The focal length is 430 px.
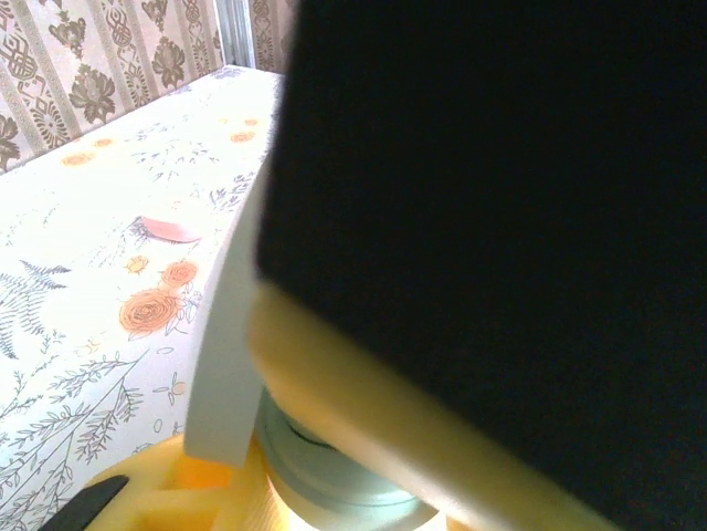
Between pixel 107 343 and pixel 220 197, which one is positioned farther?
pixel 220 197

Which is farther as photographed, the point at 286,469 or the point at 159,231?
the point at 159,231

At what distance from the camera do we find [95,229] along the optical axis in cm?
38.6

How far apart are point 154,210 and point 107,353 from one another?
0.436 feet

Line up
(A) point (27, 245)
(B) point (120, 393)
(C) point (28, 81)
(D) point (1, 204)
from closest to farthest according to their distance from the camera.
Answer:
1. (B) point (120, 393)
2. (A) point (27, 245)
3. (D) point (1, 204)
4. (C) point (28, 81)

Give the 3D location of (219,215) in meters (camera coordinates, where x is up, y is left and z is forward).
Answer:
(0.048, 0.131, 0.408)

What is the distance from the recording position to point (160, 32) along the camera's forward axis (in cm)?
62.1

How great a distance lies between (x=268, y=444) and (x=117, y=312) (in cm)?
28.7

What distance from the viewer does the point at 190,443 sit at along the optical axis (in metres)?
0.067

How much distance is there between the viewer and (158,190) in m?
0.435

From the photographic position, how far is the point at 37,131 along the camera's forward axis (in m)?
0.504

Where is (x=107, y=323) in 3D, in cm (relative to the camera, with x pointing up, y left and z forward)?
(-4.1, 18.0, 30.9)

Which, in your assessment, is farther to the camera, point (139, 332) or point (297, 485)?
point (139, 332)

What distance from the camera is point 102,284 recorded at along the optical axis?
13.25 inches

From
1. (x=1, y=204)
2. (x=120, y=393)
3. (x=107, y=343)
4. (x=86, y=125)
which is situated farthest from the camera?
(x=86, y=125)

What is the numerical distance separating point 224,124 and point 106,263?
271 millimetres

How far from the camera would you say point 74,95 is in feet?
1.750

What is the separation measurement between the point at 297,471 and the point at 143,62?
692 millimetres

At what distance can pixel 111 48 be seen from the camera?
558mm

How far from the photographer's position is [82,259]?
1.172 ft

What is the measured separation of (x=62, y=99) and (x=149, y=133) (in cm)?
11.2

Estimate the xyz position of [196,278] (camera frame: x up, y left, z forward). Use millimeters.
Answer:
(-10, 130, 345)
